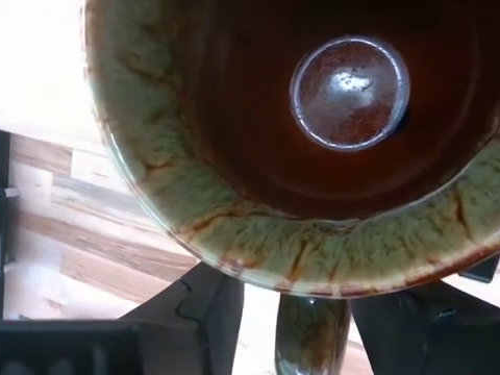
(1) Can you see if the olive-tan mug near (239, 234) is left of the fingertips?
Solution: yep
